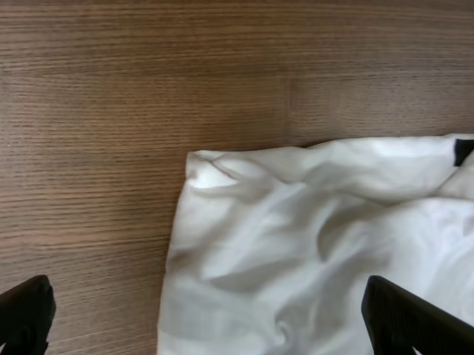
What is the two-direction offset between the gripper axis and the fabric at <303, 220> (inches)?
Right by 2.5 inches, then down by 2.0 inches.
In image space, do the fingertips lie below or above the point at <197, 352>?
Above.
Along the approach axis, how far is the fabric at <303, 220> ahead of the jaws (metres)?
0.114 metres.
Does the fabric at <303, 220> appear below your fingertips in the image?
No.
